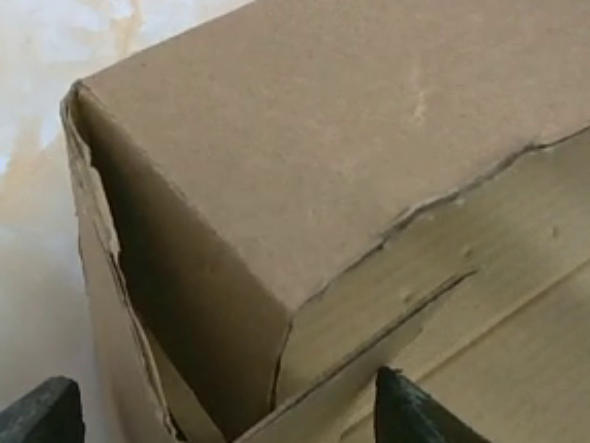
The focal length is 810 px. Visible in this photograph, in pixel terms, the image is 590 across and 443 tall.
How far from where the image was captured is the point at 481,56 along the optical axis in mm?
116

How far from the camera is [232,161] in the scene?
0.10 m

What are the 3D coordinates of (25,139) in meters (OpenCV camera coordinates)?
(-0.068, -0.021, 0.201)

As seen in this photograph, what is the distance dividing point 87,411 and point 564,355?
0.415 feet

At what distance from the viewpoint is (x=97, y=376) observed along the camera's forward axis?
18.0 centimetres

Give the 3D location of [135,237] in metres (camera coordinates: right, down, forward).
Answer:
(-0.023, 0.002, 0.115)

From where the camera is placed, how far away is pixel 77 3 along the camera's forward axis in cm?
22.4

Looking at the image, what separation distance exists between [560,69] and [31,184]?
0.13m

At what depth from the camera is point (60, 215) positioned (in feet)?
0.64

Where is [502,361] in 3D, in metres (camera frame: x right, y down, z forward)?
(0.054, 0.037, 0.214)

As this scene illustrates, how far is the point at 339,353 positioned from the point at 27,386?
75 millimetres

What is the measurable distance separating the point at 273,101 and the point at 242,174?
0.53 inches

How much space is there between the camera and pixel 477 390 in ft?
0.68

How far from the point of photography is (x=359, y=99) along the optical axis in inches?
4.35

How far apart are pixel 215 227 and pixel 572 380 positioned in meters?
0.15

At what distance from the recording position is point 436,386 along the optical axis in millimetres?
204

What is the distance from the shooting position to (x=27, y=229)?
0.19 metres

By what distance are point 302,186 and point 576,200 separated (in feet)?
0.54
